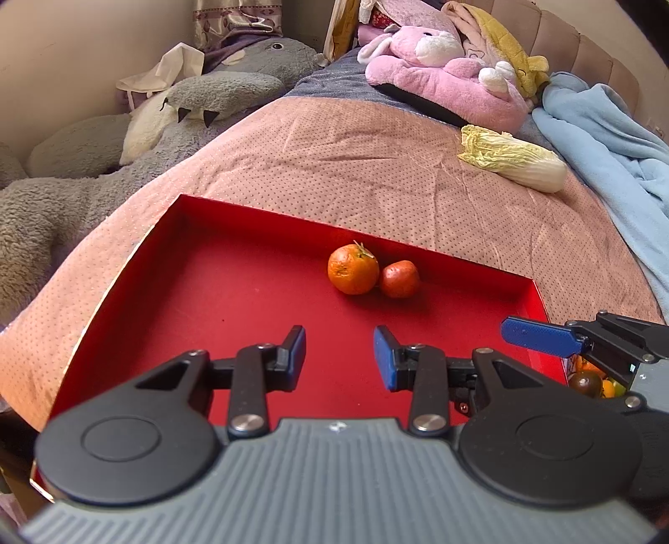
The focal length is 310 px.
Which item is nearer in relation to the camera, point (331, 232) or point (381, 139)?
point (331, 232)

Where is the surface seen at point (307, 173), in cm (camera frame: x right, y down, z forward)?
(-3.5, -9.5, 34.2)

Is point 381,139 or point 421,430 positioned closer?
point 421,430

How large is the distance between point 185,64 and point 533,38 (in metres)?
1.841

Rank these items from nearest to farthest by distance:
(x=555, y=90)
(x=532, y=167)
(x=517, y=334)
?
(x=517, y=334)
(x=532, y=167)
(x=555, y=90)

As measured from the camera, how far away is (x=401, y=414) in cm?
18.1

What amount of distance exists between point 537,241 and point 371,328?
0.954ft

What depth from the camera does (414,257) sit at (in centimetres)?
25.3

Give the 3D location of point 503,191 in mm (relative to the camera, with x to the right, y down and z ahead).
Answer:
(249, -100, 416)

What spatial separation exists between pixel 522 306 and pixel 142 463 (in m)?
0.311

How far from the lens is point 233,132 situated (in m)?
0.410

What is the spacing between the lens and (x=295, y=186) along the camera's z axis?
320 millimetres

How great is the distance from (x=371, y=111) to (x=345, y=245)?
0.343 metres

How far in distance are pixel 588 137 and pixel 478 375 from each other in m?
0.854

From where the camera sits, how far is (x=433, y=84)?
1.714 feet

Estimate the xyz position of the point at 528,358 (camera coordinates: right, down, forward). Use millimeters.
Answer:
(170, 91, 230)

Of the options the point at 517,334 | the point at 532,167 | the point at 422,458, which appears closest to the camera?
the point at 422,458

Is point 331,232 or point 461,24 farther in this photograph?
point 461,24

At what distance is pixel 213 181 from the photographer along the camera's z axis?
30.5 cm

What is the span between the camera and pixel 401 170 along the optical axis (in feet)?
1.277

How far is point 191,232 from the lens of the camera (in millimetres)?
241

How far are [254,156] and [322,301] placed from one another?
0.205m

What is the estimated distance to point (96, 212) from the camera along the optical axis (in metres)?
0.517
